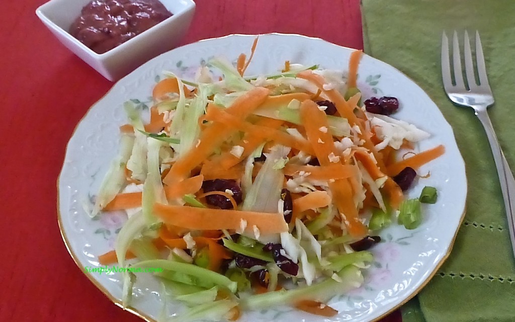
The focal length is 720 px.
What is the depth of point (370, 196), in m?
0.385
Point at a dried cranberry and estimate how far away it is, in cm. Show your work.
Pixel: (222, 187)
Edges: (202, 188), (242, 196)
Span in pixels = sqrt((242 - 202)**2 + (196 - 188)**2) = 41 px
Actual span ~ 2.1 cm
Depth = focal length * actual span / span in pixels = 720 * 2.1 / 41 = 36.9 cm
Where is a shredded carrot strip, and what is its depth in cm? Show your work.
Pixel: (354, 121)
Edges: (310, 70), (401, 200)
Span in pixels = sqrt((401 - 310)**2 + (200 - 70)**2) = 159 px
Actual span ~ 8.7 cm
Depth = focal length * actual span / span in pixels = 720 * 8.7 / 159 = 39.4 cm
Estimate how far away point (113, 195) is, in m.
0.382
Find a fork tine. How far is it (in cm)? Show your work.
Pixel: (469, 64)
Edges: (465, 30), (472, 89)
Span in pixels = sqrt((472 - 465)**2 + (89 - 30)**2) = 59 px
Actual span ~ 3.7 cm
Depth = focal length * actual span / span in pixels = 720 * 3.7 / 59 = 45.2 cm
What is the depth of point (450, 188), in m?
0.383
